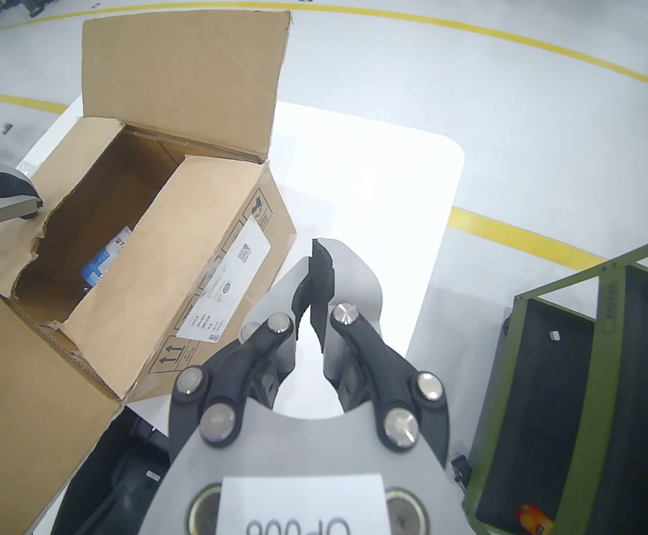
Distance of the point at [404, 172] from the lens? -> Around 39.7 centimeters.
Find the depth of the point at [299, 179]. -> Roughly 42.2 centimeters.
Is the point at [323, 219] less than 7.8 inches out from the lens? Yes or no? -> no
